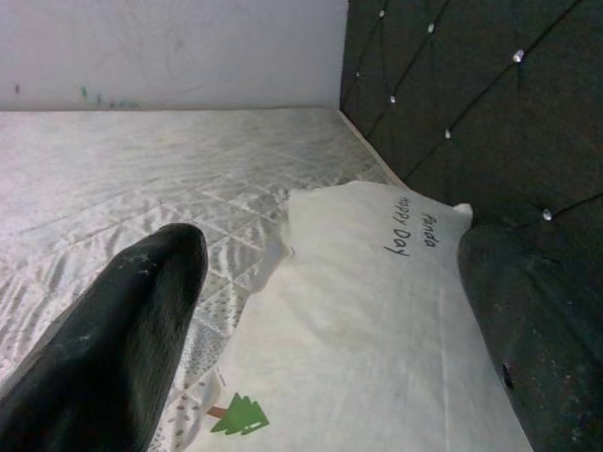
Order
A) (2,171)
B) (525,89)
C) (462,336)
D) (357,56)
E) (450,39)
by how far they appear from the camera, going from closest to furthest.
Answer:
1. (462,336)
2. (525,89)
3. (450,39)
4. (2,171)
5. (357,56)

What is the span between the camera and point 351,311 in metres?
0.411

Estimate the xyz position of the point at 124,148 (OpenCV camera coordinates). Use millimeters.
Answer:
(-461, -203, 1054)

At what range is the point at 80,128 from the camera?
1.142 meters

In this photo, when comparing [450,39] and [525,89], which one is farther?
[450,39]

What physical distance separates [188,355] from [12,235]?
1.461ft

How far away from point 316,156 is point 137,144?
478 mm

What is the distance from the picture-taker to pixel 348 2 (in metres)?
1.219

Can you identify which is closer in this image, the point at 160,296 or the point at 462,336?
the point at 160,296

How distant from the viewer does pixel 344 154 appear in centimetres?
108.5

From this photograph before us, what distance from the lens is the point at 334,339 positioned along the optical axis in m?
0.387

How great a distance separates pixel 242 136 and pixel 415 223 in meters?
0.732

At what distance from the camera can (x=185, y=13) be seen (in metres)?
1.171

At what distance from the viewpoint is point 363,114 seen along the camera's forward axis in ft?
3.840

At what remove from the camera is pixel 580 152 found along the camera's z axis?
0.493 metres

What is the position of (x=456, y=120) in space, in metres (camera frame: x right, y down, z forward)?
(0.289, -0.196, 0.738)

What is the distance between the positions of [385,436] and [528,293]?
0.294 meters

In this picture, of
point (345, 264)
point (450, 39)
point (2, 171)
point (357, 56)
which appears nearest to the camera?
point (345, 264)

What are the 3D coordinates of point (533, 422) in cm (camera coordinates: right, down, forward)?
(4.2, 3.5, 7.1)

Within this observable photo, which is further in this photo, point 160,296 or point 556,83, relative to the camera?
point 556,83

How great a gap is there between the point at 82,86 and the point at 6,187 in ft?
1.656

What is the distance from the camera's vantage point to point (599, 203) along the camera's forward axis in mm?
473

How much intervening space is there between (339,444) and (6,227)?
0.744 meters
